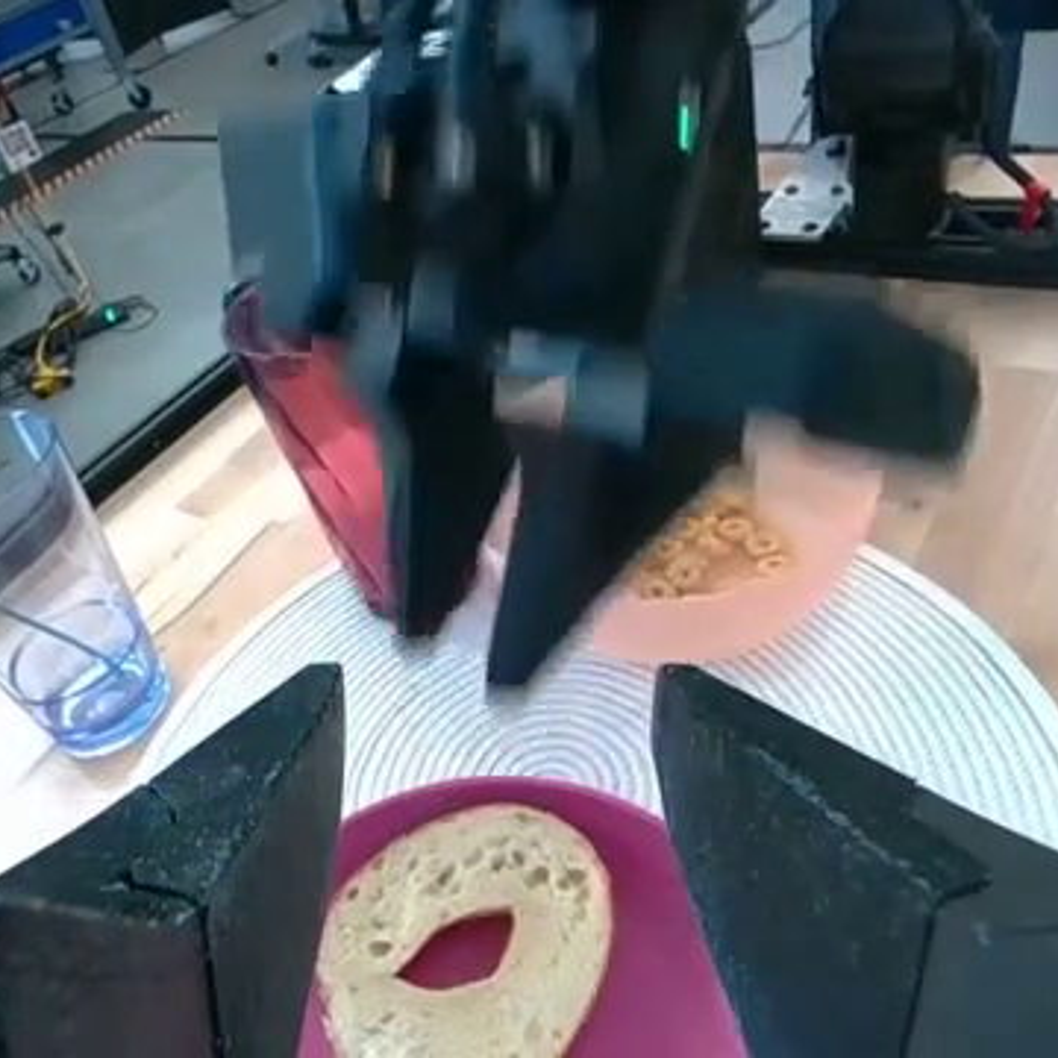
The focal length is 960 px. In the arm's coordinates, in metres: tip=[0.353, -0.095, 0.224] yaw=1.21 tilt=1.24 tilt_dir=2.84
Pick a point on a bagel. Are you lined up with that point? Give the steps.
Bagel: at (465, 918)
Where the gripper would land if lowered vertically: below the picture
Offset right in the picture ≈ -0.032 m
Offset up in the picture ≈ 0.093 m
Picture right, in the arm's axes = (cos(yaw), sin(yaw)) = (cos(1.21), sin(1.21)) = (0.353, 0.936)
Picture up, in the arm's axes = (-sin(yaw), cos(yaw)) = (-0.936, 0.353)
Move = offset right * picture right + offset up * picture up = -0.032 * (0.353, 0.936) + 0.093 * (-0.936, 0.353) = (-0.098, 0.003) m
New position = tip + move = (0.353, -0.095) + (-0.098, 0.003) = (0.255, -0.092) m
Length of the move = sqrt((-0.098)^2 + 0.003^2) = 0.098 m
Lined up (within 0.02 m)? 0.098 >= 0.02, so no
